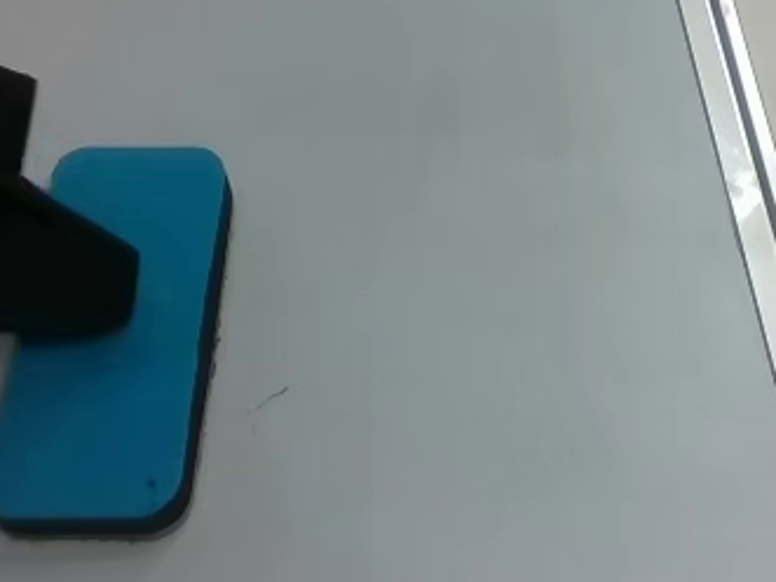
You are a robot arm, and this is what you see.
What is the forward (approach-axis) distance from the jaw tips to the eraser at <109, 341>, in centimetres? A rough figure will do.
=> 26
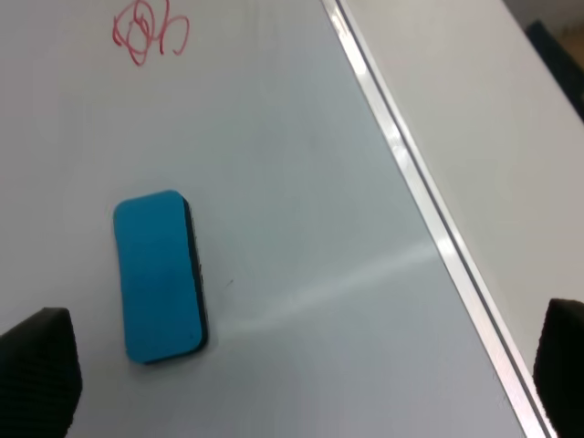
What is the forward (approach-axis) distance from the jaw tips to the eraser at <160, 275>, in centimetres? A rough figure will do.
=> 25
